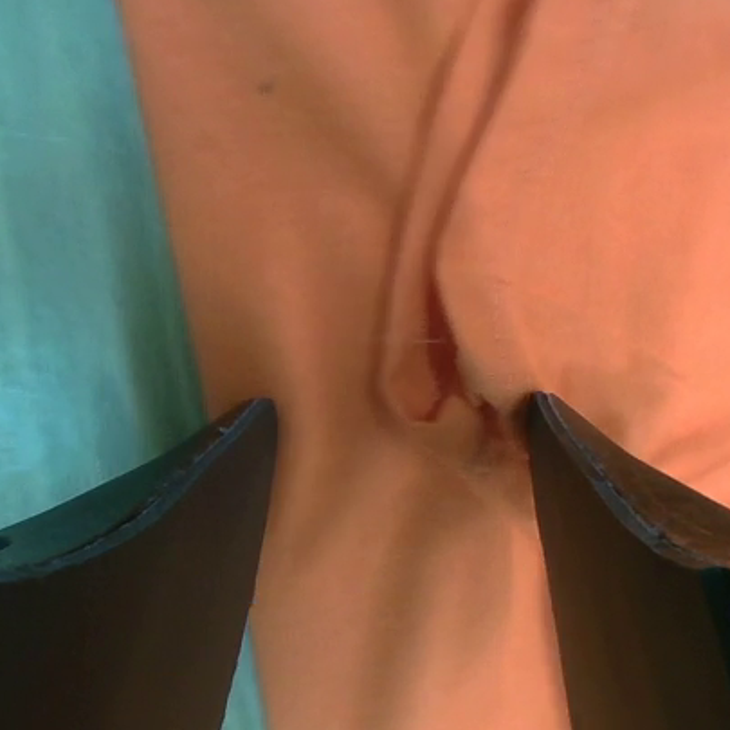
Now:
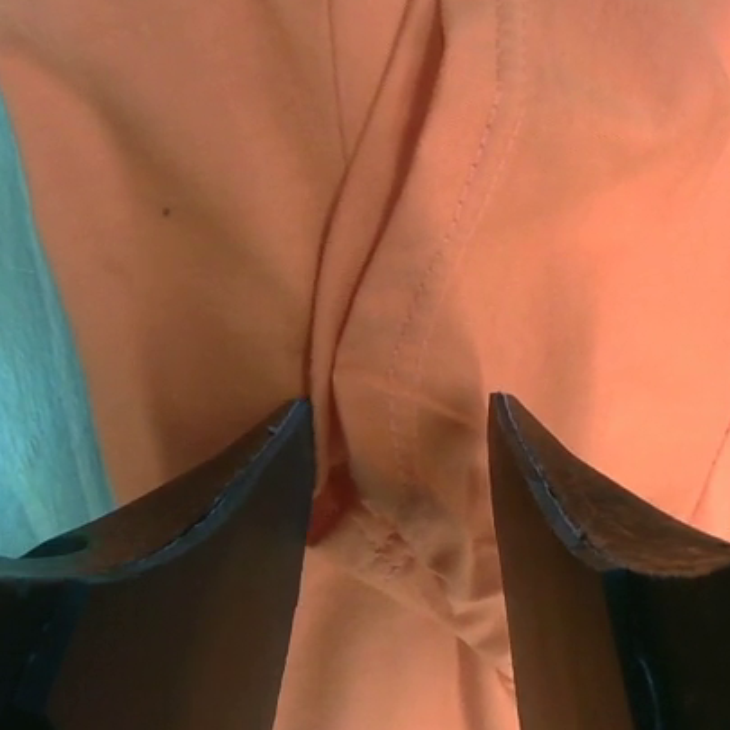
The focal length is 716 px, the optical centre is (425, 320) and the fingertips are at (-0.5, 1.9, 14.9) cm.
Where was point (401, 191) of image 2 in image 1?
[508, 71]
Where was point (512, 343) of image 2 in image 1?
[610, 238]
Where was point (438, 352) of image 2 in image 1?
[539, 243]
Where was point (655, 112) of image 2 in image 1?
out of view
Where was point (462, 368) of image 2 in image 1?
[562, 261]
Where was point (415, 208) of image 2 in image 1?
[523, 88]
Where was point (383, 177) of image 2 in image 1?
[491, 55]
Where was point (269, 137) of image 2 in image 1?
[374, 13]
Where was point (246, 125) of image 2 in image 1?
out of view
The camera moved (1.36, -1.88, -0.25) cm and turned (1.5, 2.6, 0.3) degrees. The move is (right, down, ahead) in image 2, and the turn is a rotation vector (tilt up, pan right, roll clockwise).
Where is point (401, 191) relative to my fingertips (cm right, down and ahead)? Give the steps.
In image 1: (508, 71)
Lens distortion: small
Corrected for the turn = (508, 71) rotated by (-1.5, -2.6, -0.3) degrees = (473, 92)
Disparity in y = 92 - 191 = -99 px
Pixels from centre = 92 - 320 = -228 px
Depth = (focal length * move down - pixels from centre * move ahead) / disparity = (716 * (-1.88) - (-228) * (-0.25)) / (-99) = (-1346.08 - 57) / (-99) = -1403.08 / (-99) = 14.2 cm
Right of the camera = (x - centre x) * depth / focal length = (401 - 425) * 14.2 / 716 = -0.5 cm
Down from the camera = (y - centre y) * depth / focal length = (191 - 320) * 14.2 / 716 = -2.6 cm
From the fingertips = (right, down, depth) - fingertips = (-0.5, -2.6, 14.2) - (-0.5, 1.9, 14.9) = (0.0, -4.5, -0.7) cm
Would closing now pinch that exact spot? no
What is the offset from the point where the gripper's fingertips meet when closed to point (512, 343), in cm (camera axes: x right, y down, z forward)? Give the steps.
In image 1: (610, 238)
Lens distortion: small
Corrected for the turn = (610, 238) rotated by (-1.5, -2.6, -0.3) degrees = (575, 257)
Disparity in y = 257 - 343 = -86 px
Pixels from centre = 257 - 320 = -63 px
Depth = (focal length * move down - pixels from centre * move ahead) / disparity = (716 * (-1.88) - (-63) * (-0.25)) / (-86) = (-1346.08 - 15.75) / (-86) = -1361.83 / (-86) = 15.8 cm
Right of the camera = (x - centre x) * depth / focal length = (512 - 425) * 15.8 / 716 = 1.9 cm
Down from the camera = (y - centre y) * depth / focal length = (343 - 320) * 15.8 / 716 = 0.5 cm
From the fingertips = (right, down, depth) - fingertips = (1.9, 0.5, 15.8) - (-0.5, 1.9, 14.9) = (2.4, -1.4, 0.9) cm
Would closing now pinch that exact spot? no
